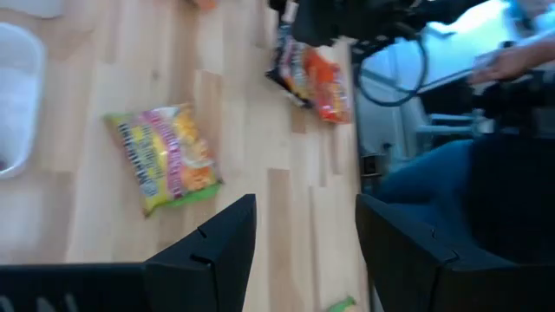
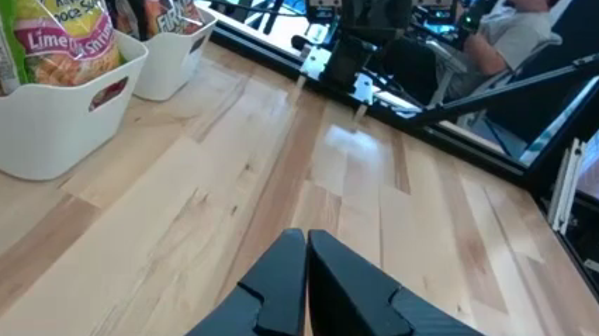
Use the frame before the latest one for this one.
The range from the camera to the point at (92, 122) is 34.7 centimeters.
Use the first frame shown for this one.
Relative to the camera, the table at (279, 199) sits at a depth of 49.0 centimeters.
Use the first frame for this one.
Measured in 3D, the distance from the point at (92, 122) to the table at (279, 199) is 29.7 centimeters.
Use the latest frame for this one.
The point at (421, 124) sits 77.1 centimeters from the camera.
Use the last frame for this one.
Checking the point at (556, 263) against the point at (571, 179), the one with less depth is the point at (556, 263).
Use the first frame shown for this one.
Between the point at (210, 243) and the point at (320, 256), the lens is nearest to the point at (210, 243).
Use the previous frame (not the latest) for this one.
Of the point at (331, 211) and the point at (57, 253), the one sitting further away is the point at (331, 211).
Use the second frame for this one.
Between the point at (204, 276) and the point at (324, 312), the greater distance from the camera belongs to the point at (204, 276).
